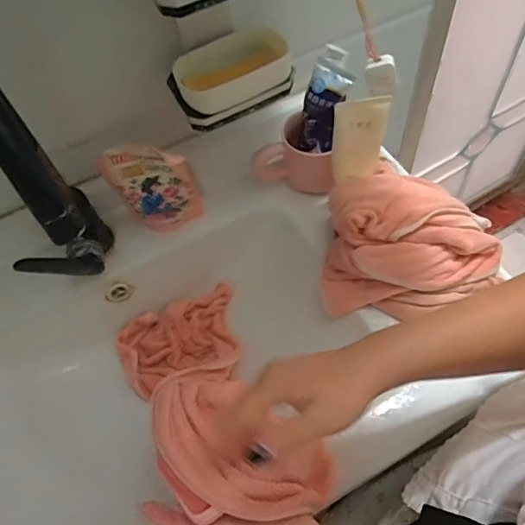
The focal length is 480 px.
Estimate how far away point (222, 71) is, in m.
0.517
